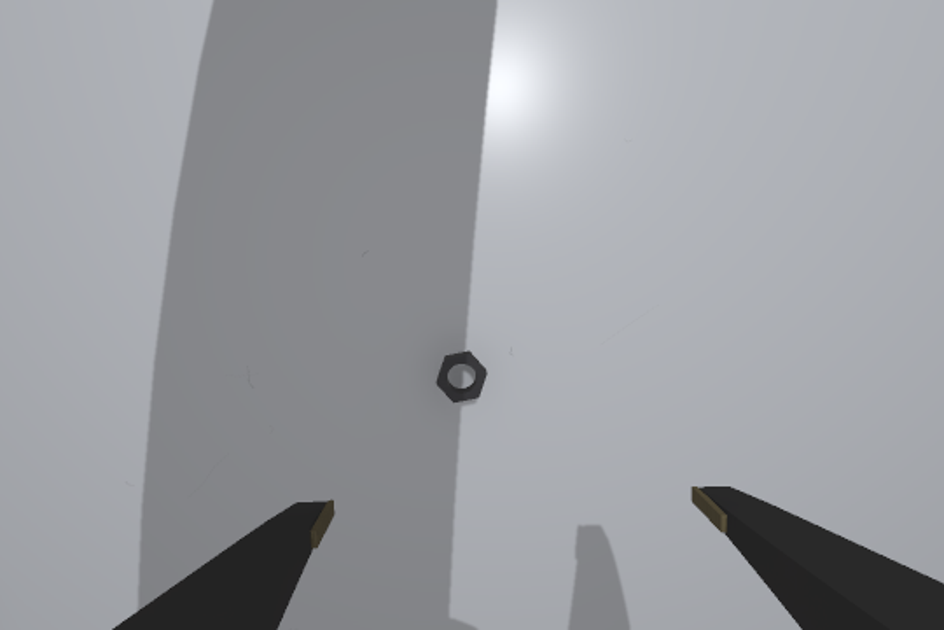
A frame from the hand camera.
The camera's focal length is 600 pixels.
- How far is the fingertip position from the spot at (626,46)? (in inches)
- 7.8 inches
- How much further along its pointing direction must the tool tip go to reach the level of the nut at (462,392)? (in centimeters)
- 10.7 centimeters
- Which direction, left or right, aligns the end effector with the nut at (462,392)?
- left
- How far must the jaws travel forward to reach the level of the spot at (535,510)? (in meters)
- 0.116 meters
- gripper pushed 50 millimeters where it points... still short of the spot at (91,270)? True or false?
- true
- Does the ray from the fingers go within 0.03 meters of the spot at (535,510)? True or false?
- false
